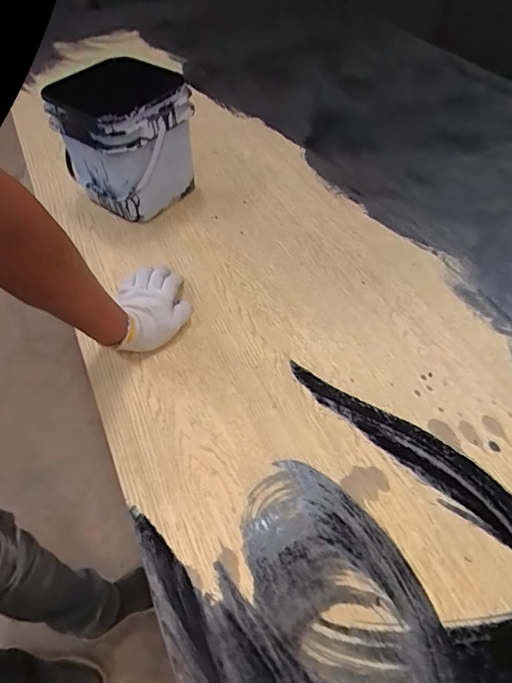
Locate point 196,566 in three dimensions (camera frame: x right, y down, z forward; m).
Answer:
(-0.065, 0.245, 0.489)

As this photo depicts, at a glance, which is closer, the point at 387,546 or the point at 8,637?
the point at 387,546

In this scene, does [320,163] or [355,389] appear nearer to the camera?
[355,389]

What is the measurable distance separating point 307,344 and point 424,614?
14.11 inches

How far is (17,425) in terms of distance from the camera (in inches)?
52.64

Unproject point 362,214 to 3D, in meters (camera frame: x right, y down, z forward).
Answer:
(0.201, -0.238, 0.846)

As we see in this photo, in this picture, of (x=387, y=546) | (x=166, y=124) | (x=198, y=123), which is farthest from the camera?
(x=198, y=123)

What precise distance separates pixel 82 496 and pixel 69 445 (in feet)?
0.513

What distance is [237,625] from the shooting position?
455mm

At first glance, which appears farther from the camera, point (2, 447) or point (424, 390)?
point (2, 447)

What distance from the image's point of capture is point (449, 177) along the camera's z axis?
909 mm

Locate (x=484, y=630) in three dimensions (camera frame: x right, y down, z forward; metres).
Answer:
(0.225, 0.284, 0.443)

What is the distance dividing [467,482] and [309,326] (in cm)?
29.7

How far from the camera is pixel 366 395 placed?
0.612 metres

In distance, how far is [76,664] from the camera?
0.934 m

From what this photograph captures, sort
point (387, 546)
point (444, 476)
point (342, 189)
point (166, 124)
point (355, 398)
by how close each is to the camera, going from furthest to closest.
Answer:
point (342, 189) → point (166, 124) → point (355, 398) → point (444, 476) → point (387, 546)

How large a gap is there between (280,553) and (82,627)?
0.638 m

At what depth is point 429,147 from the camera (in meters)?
0.992

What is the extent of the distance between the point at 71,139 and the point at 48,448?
846 millimetres

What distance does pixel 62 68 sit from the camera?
50.64 inches

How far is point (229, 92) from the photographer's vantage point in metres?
1.193

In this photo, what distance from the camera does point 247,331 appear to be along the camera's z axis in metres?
0.683

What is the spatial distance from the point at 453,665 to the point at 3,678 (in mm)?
827
